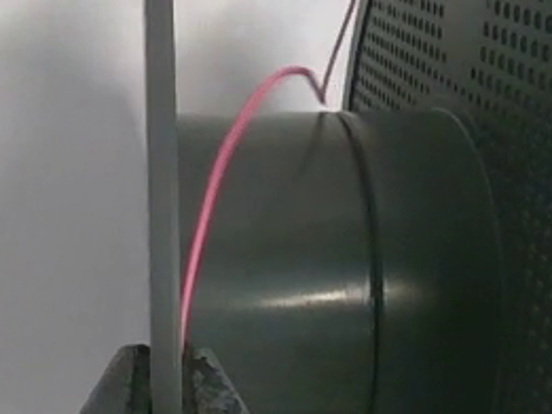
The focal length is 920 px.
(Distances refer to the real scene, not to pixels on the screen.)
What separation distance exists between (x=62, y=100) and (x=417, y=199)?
0.147m

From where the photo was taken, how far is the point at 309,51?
0.322 meters

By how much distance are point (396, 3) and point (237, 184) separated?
0.066 meters

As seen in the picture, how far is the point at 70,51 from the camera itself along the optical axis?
29.8cm

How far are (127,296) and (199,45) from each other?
8.7 centimetres

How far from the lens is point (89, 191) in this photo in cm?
29.7

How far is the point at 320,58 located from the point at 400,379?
0.529 ft

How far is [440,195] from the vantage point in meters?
0.191

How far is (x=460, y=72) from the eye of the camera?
196mm

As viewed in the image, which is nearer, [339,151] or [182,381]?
[182,381]

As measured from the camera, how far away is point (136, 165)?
303mm

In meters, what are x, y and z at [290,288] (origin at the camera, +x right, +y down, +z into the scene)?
(0.003, 0.017, 0.187)

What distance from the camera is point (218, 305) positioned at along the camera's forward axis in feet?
0.600

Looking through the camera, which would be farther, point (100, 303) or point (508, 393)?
point (100, 303)

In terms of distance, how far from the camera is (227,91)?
0.312 m

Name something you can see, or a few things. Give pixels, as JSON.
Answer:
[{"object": "red cable", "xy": [201, 233]}]

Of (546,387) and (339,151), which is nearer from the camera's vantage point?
(546,387)

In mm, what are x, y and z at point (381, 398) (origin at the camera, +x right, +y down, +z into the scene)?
(21, 39, 188)
